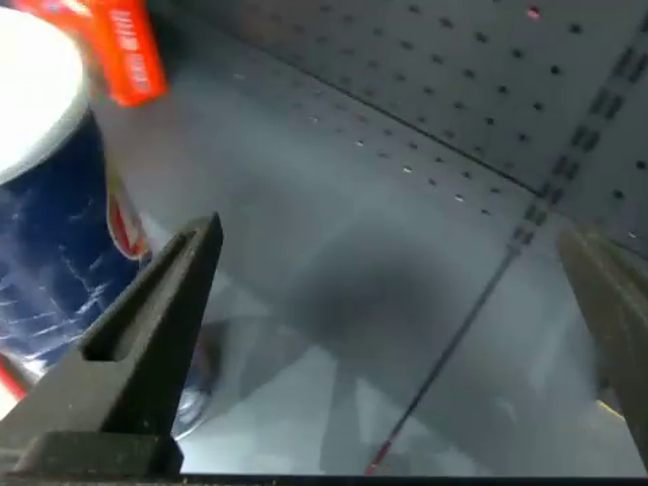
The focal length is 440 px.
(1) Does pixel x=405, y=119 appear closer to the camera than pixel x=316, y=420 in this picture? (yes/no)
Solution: no
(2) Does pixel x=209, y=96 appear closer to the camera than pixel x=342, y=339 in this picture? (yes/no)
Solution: no
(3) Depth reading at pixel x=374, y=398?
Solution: about 0.282 metres
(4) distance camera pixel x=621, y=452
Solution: about 0.257 metres
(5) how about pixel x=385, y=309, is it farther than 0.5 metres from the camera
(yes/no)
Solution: no
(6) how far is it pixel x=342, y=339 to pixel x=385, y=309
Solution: about 0.038 metres
